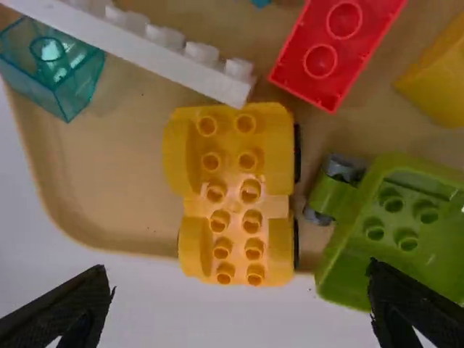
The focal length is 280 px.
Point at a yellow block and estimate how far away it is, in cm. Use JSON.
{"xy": [229, 157], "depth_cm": 12.5}
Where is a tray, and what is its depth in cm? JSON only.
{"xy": [104, 190], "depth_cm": 16.9}
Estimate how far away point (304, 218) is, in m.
0.16
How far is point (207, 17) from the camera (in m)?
0.12
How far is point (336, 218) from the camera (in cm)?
12.9
